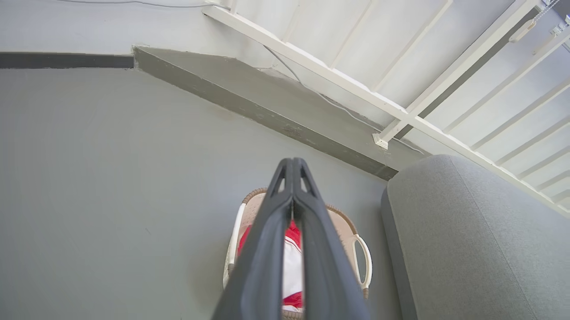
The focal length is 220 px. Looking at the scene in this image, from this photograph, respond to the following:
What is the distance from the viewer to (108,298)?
1.167ft

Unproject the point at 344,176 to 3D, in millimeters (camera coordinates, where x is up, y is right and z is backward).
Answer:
(-93, 232, -848)

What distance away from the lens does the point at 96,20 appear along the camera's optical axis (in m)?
0.560

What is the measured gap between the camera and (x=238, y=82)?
0.807 meters

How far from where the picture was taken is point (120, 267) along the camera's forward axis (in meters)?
0.388

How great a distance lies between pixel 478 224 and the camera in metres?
0.455

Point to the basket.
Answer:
(362,260)

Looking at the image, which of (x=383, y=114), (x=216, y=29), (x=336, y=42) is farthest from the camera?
(x=383, y=114)

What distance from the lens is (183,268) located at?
0.433 meters

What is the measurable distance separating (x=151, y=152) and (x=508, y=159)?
4.805ft

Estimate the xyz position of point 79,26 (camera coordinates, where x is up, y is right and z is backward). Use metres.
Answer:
(0.338, -0.549, -0.547)

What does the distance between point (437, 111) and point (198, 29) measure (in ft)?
3.709

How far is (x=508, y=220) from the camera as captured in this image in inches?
17.85

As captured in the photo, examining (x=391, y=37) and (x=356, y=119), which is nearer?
(x=391, y=37)

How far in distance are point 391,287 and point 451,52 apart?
0.902 meters

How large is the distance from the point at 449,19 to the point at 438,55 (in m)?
0.137

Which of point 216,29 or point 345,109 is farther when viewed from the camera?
point 345,109

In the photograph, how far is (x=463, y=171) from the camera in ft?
1.838
